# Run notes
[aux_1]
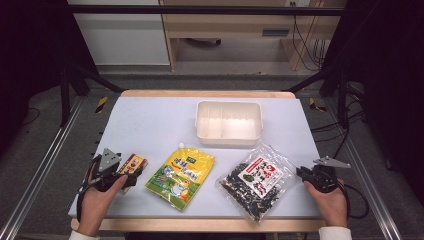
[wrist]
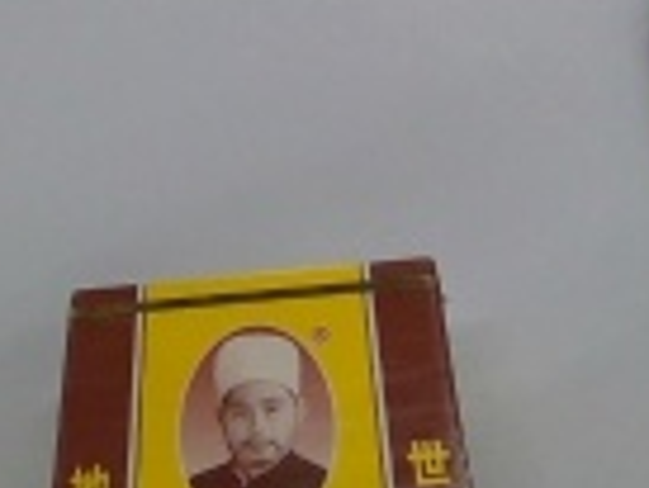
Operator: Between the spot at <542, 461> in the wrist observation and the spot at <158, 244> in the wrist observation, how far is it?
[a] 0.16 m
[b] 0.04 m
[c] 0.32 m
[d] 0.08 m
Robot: d
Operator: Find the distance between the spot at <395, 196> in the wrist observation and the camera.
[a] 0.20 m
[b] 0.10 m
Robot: a
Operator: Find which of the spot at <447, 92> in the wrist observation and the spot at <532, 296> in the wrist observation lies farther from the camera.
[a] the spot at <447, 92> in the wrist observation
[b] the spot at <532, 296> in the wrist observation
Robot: a
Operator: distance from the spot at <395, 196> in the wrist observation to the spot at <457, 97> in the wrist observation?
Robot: 0.03 m.
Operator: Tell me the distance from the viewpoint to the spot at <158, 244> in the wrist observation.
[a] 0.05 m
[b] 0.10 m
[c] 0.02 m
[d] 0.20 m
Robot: d
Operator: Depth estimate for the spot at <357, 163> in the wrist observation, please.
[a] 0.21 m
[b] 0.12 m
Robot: a
